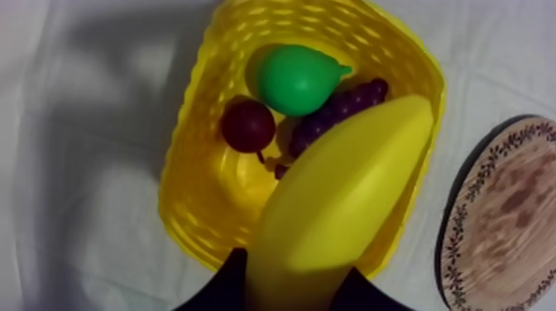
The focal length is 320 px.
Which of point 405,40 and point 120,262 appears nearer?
point 405,40

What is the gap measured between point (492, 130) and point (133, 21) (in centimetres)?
45.1

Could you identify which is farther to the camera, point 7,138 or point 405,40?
point 7,138

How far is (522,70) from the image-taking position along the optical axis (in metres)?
0.320

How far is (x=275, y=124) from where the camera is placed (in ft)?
0.992

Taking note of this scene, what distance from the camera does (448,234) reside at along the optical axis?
13.41 inches

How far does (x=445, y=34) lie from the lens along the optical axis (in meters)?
0.318

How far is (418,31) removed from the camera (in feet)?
1.044

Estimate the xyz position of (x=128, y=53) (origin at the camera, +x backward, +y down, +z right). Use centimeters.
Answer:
(-32.4, -12.1, -17.1)

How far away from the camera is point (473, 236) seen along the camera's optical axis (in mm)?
343

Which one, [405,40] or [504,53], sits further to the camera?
[504,53]

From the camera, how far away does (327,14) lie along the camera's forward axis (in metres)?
0.254

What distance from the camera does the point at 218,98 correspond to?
0.289m

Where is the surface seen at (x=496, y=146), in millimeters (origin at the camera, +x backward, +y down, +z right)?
(-325, -14, 268)

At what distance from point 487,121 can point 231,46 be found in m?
0.311

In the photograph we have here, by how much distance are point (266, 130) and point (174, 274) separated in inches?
8.59

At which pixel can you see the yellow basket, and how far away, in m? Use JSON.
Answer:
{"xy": [184, 190], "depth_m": 0.257}

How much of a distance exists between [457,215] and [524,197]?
4.67 inches

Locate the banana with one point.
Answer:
(347,198)
